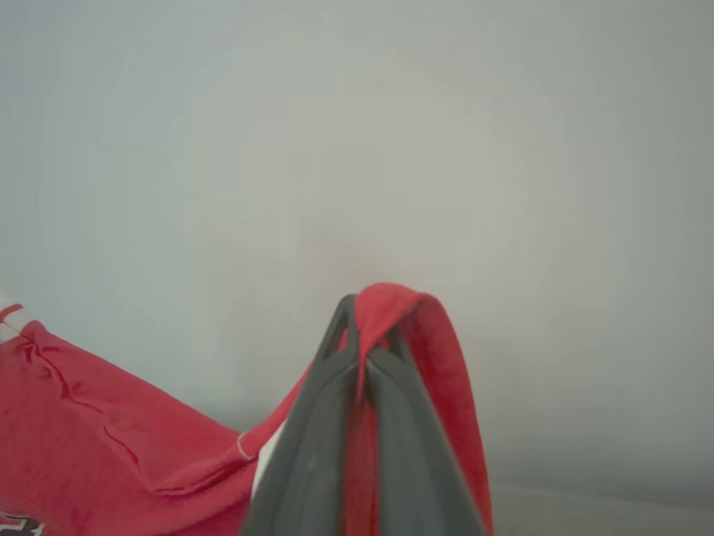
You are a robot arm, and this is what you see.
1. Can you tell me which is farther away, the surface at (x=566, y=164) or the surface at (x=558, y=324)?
The surface at (x=558, y=324) is farther.
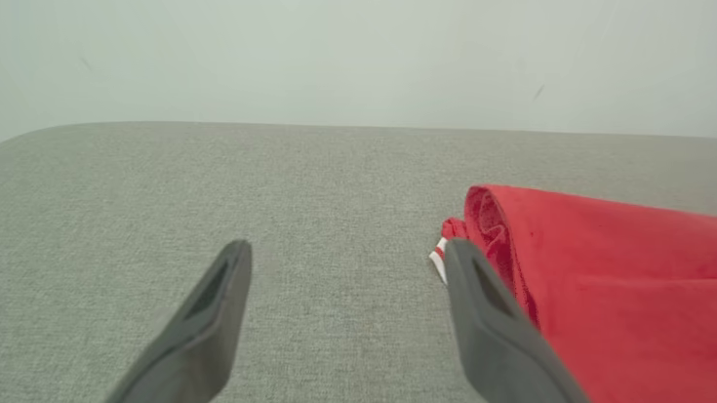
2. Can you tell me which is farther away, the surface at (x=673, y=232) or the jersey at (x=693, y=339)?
The surface at (x=673, y=232) is farther.
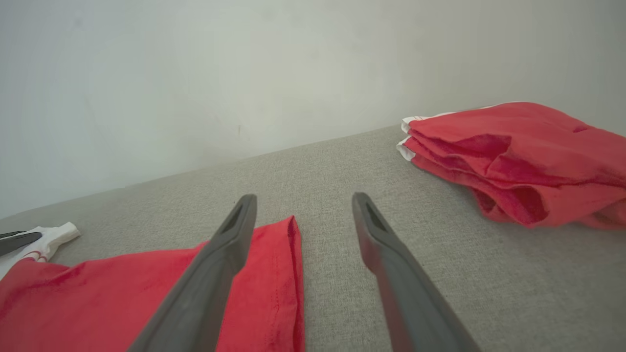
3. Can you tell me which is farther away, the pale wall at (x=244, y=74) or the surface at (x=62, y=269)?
The pale wall at (x=244, y=74) is farther.
